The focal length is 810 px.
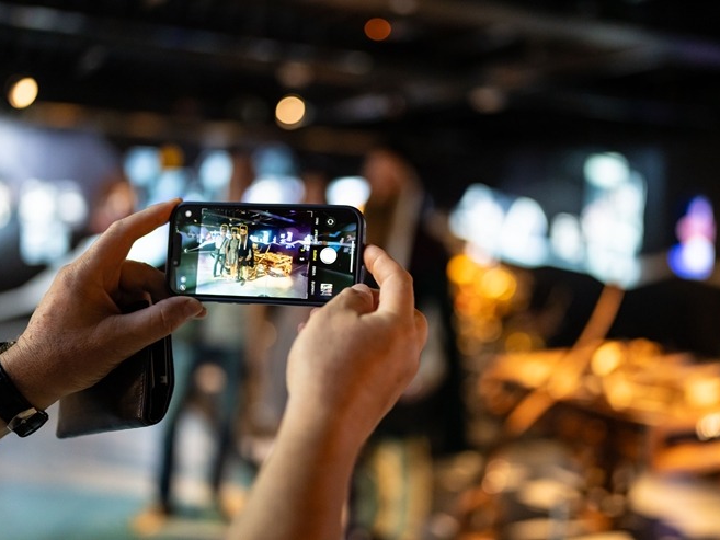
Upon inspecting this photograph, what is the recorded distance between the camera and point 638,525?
373cm

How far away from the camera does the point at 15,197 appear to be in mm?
5265

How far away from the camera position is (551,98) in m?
5.03

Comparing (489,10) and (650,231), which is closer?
(489,10)

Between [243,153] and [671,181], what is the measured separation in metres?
3.10

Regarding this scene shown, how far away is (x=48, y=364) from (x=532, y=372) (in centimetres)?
347

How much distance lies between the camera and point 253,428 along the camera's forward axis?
3.70 m

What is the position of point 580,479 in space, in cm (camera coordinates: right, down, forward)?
(113, 107, 413)

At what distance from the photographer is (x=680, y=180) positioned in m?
5.69

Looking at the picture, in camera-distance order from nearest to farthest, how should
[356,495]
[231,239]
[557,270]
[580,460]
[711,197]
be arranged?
[231,239], [356,495], [580,460], [711,197], [557,270]

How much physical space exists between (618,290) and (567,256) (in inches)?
23.8

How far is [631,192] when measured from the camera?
20.0ft

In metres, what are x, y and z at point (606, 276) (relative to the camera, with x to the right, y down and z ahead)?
(1.93, 0.05, 6.33)

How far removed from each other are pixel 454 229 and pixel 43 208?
3787mm

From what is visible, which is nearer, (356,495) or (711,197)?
(356,495)

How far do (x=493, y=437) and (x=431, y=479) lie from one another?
72 centimetres

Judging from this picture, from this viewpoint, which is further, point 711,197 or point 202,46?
point 711,197

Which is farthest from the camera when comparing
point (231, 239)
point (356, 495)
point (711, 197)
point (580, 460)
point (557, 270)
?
point (557, 270)

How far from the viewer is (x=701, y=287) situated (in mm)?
5462

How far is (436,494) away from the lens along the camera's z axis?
3.90m

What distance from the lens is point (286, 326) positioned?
9.85 feet

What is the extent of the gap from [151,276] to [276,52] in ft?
10.3

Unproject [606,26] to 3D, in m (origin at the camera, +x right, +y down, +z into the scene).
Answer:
(0.96, -0.95, 3.16)
